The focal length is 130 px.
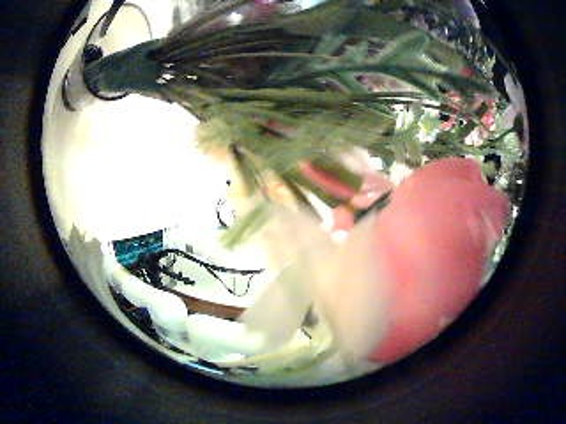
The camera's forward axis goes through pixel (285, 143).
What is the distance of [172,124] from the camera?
0.470 meters

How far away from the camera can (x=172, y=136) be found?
47.8 centimetres
